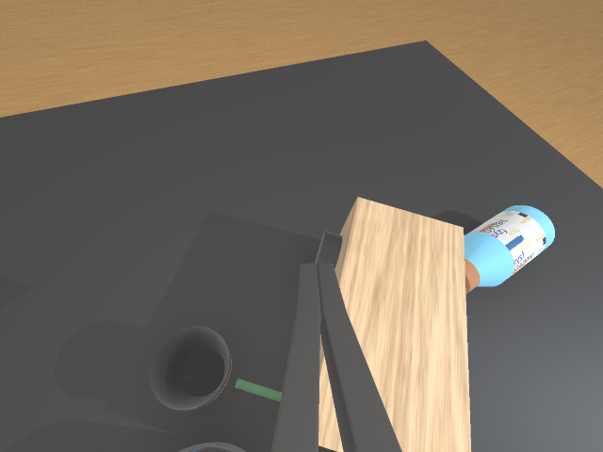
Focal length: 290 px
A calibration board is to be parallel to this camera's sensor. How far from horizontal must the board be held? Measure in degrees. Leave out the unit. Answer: 32
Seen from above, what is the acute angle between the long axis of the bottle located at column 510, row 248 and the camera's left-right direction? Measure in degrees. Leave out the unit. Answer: 32
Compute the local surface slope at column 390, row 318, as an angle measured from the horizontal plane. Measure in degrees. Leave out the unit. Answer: 0
